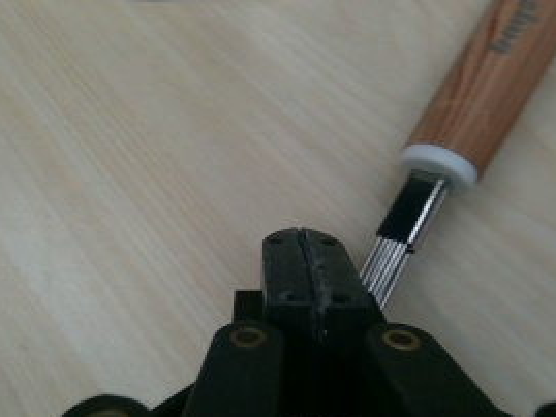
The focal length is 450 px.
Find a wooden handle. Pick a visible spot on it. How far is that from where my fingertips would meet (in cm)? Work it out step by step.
Where the fingertips would meet: at (289, 257), depth ~ 11.2 cm
Wooden handle: at (478, 102), depth ~ 11.9 cm
Ahead = object depth - fingertip depth = 11.9 - 11.2 = 0.7 cm
Right of the fingertips ~ 5.1 cm
Down from the fingertips ~ -4.1 cm
Total distance = sqrt(ahead**2 + right**2 + down**2) = sqrt(0.7**2 + 5.1**2 + (-4.1)**2) = 6.6 cm
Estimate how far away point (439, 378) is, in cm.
6.0
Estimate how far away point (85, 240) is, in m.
0.136
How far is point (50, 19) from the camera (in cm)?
15.6
